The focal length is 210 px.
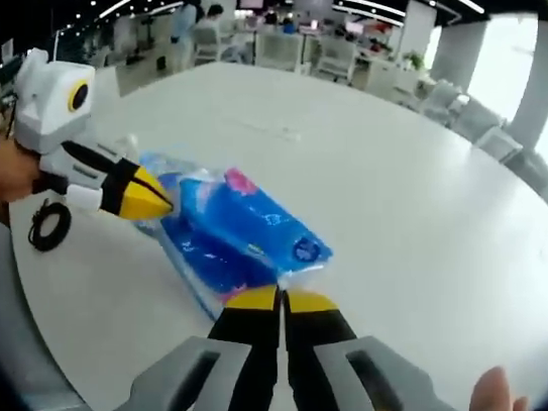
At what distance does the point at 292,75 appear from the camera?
2.782 ft

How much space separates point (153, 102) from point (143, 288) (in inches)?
24.09

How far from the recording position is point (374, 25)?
128.65 inches

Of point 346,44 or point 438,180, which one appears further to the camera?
point 346,44

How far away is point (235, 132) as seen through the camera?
0.440m

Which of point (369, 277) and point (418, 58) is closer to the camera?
point (369, 277)

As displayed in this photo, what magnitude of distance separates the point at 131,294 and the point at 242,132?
374mm

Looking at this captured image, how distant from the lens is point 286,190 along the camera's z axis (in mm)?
331

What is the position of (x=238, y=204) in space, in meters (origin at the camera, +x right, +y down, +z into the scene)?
(-0.030, -0.001, 0.180)

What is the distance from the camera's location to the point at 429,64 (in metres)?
3.208

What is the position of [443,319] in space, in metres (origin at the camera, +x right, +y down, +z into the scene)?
(0.224, 0.158, 0.189)

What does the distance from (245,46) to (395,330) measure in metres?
3.785

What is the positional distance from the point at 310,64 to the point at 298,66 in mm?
333

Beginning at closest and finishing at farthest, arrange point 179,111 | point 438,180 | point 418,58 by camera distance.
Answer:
point 438,180 → point 179,111 → point 418,58

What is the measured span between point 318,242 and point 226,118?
429 mm

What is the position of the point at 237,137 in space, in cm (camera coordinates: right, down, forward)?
(-7.6, -14.0, 42.6)

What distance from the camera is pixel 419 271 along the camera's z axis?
0.243 metres

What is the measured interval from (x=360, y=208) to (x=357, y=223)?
34 mm

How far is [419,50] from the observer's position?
10.224 feet

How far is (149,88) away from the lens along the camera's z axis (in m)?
0.678

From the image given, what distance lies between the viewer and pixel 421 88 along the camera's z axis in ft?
7.211

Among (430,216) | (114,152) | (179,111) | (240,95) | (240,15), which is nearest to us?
(114,152)

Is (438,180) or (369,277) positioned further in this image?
(438,180)
